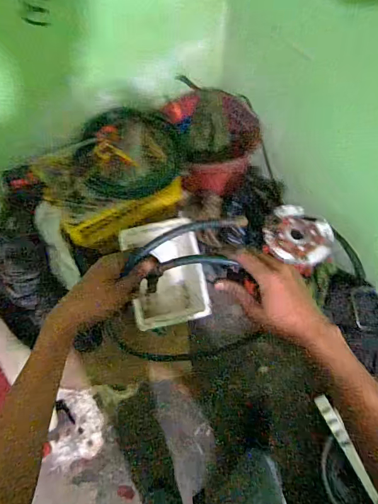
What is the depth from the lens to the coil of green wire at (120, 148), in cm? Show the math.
Edge pixels: (72, 158), (180, 157)
Real span across the line of sight ≈ 40.0 cm
Span in the image = √((180 − 72)² + (158 − 157)²) = 108 px
Focal length ≈ 380 px
Depth = focal length × real span ÷ span in the image = 380 × 40.0 ÷ 108 = 140.7 cm
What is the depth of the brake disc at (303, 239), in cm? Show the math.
Edge pixels: (263, 236), (334, 236)
Real span across the line of sight ≈ 21.9 cm
Span in the image = 334 − 263 = 71 px
Depth = focal length × real span ÷ span in the image = 380 × 21.9 ÷ 71 = 117.2 cm
